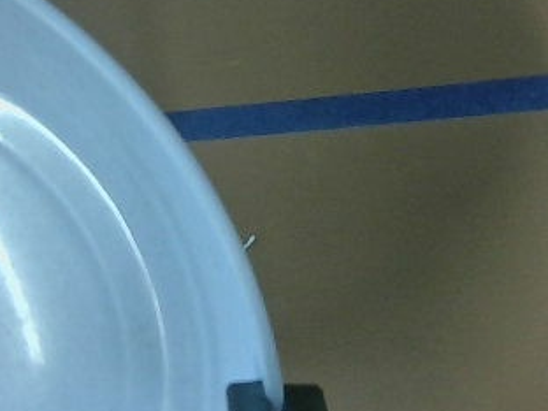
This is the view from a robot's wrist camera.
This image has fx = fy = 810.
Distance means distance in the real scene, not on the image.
The spot at pixel (541, 92) and the spot at pixel (468, 69) sit about 2.1 centimetres from each other.
The spot at pixel (301, 21) and the spot at pixel (43, 111) sit about 8.6 centimetres from each other.
The spot at pixel (346, 32) and the spot at pixel (527, 41) sit about 5.0 centimetres from each other.
